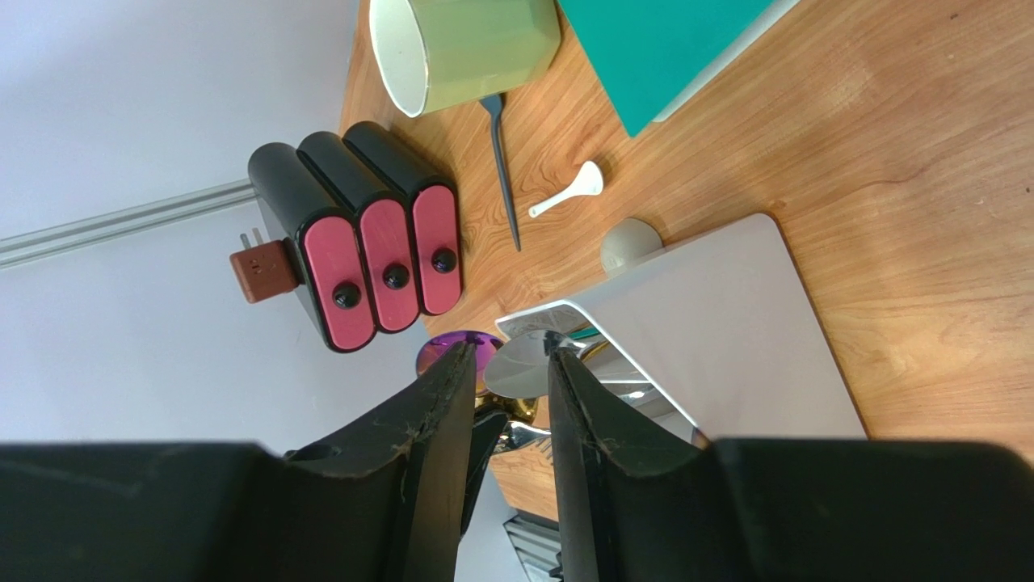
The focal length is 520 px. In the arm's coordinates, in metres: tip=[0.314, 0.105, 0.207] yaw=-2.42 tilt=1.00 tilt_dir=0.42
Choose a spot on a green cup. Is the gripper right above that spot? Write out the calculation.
Green cup: pixel (468, 48)
Where the gripper would land: (864, 183)
Gap right in the picture ~ -0.202 m
Gap up in the picture ~ 0.035 m
Picture right, in the arm's axes = (cos(yaw), sin(yaw)) = (cos(-2.42), sin(-2.42)) = (-0.751, -0.661)
Picture up, in the arm's axes = (-sin(yaw), cos(yaw)) = (0.661, -0.751)
Move = gap right * picture right + gap up * picture up = -0.202 * (-0.751, -0.661) + 0.035 * (0.661, -0.751) = (0.175, 0.107) m
Target = tip + move = (0.314, 0.105) + (0.175, 0.107) = (0.489, 0.212) m
Length of the move = sqrt(0.175**2 + 0.107**2) = 0.205 m
Lined up (within 0.02 m)? 0.205 >= 0.02, so no
